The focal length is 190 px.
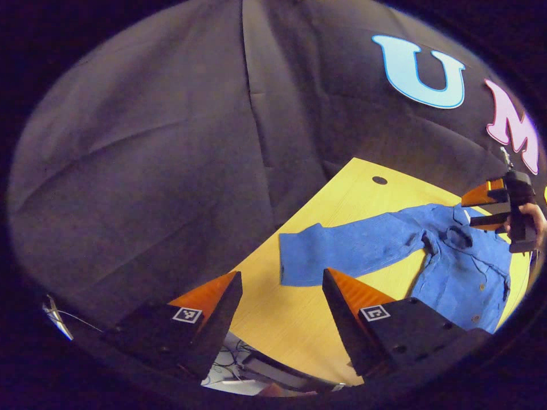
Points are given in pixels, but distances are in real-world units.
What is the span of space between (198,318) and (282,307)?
0.216 metres

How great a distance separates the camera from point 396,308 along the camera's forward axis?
0.064 meters

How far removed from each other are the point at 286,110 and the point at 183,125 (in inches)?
14.09

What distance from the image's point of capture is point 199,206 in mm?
554

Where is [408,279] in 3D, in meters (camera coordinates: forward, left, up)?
(0.241, -0.250, -0.156)

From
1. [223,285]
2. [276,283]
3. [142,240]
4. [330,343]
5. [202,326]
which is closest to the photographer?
[202,326]

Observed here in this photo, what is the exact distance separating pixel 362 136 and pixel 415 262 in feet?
1.631

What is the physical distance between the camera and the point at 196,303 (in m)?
0.086

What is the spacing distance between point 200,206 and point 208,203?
0.106ft

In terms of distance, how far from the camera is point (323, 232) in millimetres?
352

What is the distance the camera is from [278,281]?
28.1 centimetres

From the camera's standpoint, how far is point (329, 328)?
0.661 ft

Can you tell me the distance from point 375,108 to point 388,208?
36.9cm

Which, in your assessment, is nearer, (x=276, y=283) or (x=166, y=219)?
(x=276, y=283)

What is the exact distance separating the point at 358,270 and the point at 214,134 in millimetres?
549

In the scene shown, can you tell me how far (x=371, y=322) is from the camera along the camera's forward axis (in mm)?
58

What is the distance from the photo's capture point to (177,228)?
52.0cm

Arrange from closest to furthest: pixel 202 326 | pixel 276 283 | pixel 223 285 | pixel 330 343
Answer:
pixel 202 326 < pixel 223 285 < pixel 330 343 < pixel 276 283

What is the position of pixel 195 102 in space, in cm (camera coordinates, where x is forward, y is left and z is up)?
(41.3, 22.7, 33.5)

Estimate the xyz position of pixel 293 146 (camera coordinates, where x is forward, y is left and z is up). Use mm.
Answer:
(673, -77, 258)

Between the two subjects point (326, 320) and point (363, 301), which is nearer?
point (363, 301)

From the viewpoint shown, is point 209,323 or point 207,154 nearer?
point 209,323

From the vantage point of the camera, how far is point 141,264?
448mm
